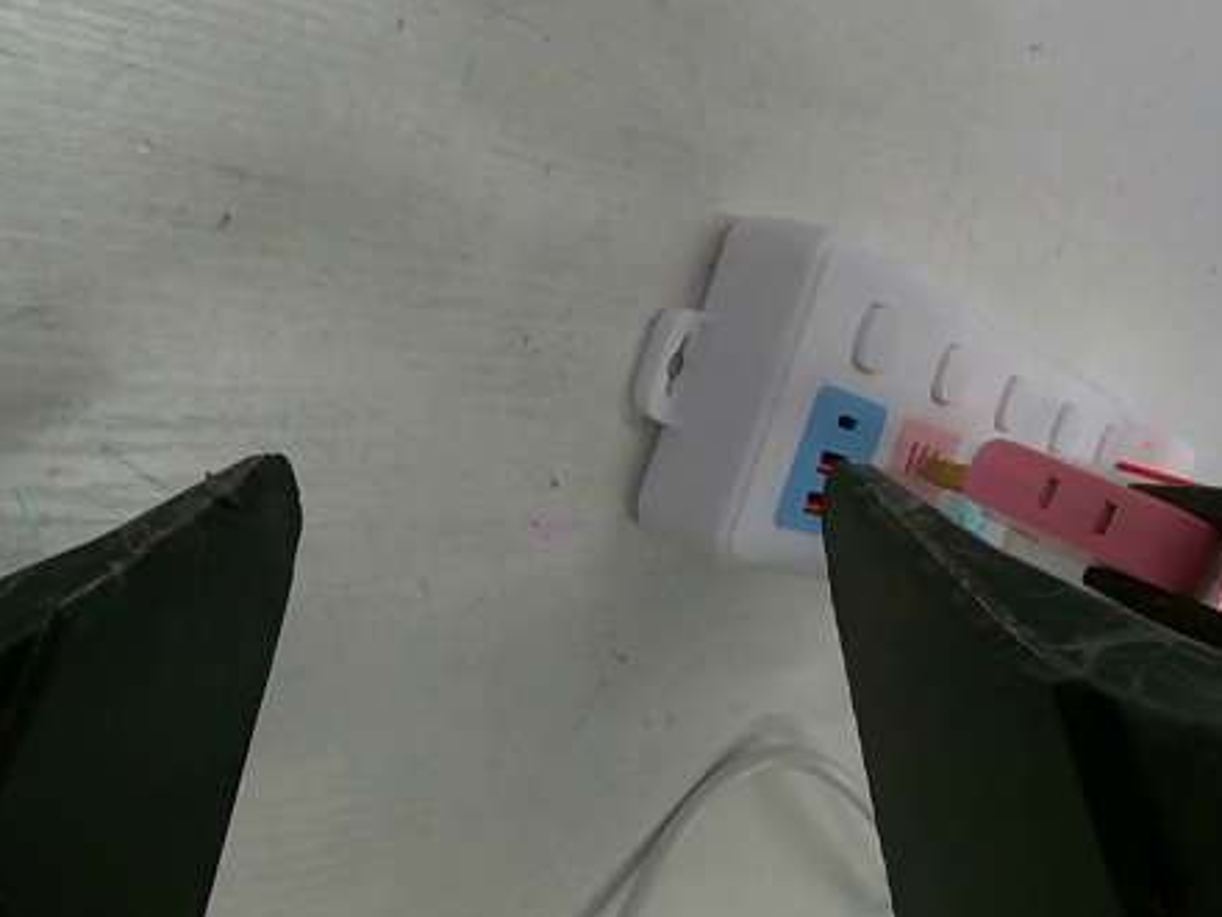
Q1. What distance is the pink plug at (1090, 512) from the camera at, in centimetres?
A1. ~23.3 centimetres

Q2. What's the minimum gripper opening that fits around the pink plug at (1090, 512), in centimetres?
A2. ~1.7 centimetres

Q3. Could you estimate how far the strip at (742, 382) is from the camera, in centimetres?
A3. ~24.1 centimetres

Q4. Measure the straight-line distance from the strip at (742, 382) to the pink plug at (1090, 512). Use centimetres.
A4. ~7.9 centimetres

